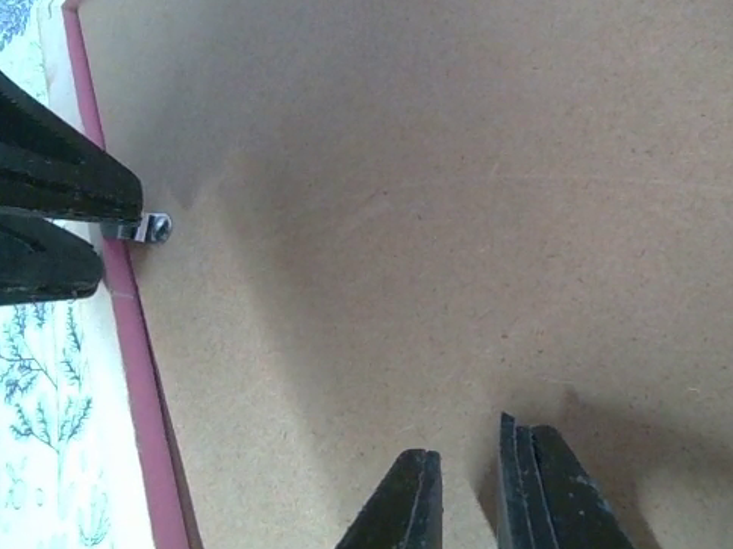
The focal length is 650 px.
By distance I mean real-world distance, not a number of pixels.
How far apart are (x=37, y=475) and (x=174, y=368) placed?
0.09 meters

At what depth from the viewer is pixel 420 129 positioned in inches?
4.90

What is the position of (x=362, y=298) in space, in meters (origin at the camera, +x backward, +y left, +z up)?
(-0.129, 0.000, -0.005)

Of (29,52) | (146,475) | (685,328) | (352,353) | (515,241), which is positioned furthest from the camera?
(29,52)

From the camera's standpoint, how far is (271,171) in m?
0.15

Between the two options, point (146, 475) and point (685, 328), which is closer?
point (685, 328)

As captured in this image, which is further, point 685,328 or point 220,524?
point 220,524

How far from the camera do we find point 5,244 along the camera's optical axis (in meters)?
0.16

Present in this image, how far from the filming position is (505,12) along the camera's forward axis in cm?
11.4

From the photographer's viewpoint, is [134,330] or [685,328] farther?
[134,330]

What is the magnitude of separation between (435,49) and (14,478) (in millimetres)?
199

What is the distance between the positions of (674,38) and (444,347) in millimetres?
63

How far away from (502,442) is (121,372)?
11.7 centimetres

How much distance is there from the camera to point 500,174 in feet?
0.36

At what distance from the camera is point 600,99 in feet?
0.33

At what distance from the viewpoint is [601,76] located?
3.91 inches

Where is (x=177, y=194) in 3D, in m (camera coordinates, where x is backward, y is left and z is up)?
(-0.178, 0.049, 0.021)

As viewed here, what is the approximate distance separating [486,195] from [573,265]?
0.02 metres

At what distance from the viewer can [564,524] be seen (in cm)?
6.3

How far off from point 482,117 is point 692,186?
0.04m

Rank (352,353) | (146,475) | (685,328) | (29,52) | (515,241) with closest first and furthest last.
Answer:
(685,328) → (515,241) → (352,353) → (146,475) → (29,52)

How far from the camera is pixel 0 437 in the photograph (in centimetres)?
24.2

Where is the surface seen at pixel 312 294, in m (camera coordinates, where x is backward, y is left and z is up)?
(-0.139, 0.011, -0.004)
